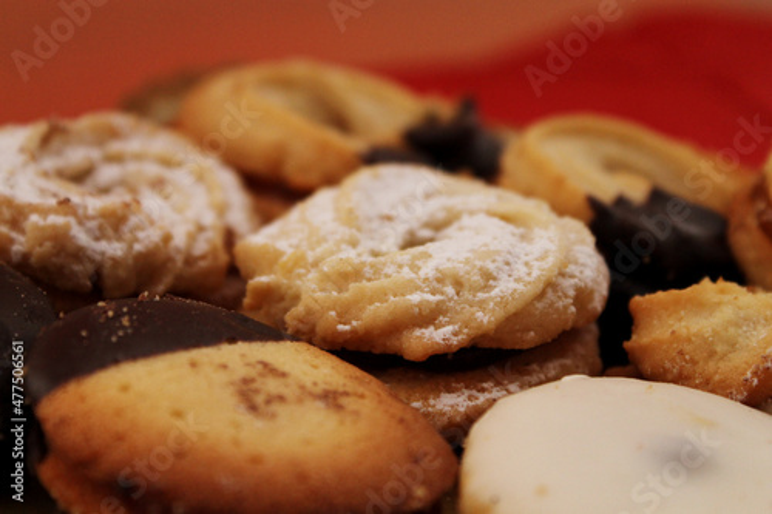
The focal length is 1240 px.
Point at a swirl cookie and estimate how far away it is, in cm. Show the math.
Position in the image: (422, 267)
Edges: (237, 261), (607, 273)
Apparent size = √((607 - 237)² + (273 - 261)²) = 370 px
True size ≈ 4.9 cm
Depth = focal length × true size / apparent size = 1240 × 4.9 / 370 = 16.4 cm
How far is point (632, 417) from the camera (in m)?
0.146
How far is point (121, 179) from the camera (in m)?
0.195
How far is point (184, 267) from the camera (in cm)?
17.6
